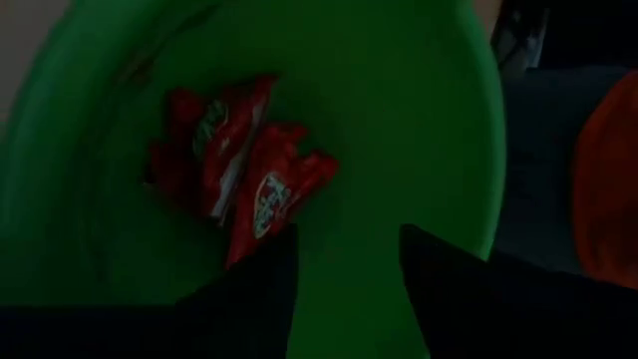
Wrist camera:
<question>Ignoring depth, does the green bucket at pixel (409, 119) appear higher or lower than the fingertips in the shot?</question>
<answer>The green bucket at pixel (409, 119) is higher in the shot.</answer>
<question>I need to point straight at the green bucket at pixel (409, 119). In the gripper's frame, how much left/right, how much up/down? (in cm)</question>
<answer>Go 3.3 centimeters right and 3.0 centimeters up.</answer>
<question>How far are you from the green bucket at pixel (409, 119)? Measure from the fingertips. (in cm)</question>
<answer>It measures 7.9 centimeters.</answer>
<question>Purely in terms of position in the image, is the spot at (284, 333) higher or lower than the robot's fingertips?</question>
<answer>The spot at (284, 333) is lower in the image.</answer>
